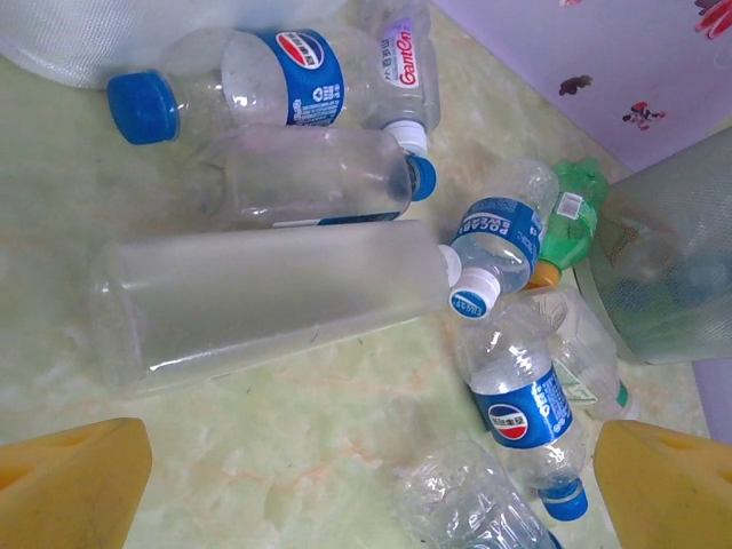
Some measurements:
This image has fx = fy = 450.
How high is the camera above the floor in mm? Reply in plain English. The camera is 215 mm above the floor.
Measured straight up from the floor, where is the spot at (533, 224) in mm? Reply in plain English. The spot at (533, 224) is 64 mm above the floor.
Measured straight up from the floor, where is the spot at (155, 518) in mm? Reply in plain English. Measured up from the floor, the spot at (155, 518) is at 0 mm.
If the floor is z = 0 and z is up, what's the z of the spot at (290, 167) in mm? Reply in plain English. Measured up from the floor, the spot at (290, 167) is at 51 mm.
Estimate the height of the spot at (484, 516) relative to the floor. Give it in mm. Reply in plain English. Relative to the floor, the height of the spot at (484, 516) is 58 mm.
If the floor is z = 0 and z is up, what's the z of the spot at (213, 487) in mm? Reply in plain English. Measured up from the floor, the spot at (213, 487) is at 0 mm.
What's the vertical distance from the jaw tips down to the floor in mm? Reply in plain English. To bring its tips level with the floor, the hand must descend 138 mm.
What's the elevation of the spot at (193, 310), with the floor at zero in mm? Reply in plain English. The spot at (193, 310) is 56 mm above the floor.
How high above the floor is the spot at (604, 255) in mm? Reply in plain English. Measured up from the floor, the spot at (604, 255) is at 37 mm.
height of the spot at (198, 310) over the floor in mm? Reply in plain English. Relative to the floor, the height of the spot at (198, 310) is 56 mm.
